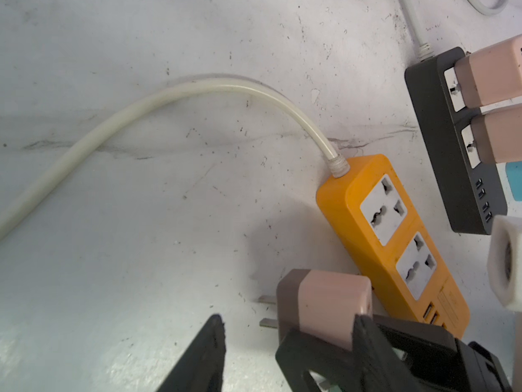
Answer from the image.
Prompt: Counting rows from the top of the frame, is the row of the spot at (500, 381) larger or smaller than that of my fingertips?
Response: The row number is larger for the spot at (500, 381).

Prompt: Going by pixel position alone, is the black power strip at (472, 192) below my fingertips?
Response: No.

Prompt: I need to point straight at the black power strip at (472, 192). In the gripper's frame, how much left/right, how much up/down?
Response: Move the gripper 16.0 cm to the right and 4.1 cm down.

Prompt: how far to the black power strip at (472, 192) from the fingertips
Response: 22.4 cm, roughly.

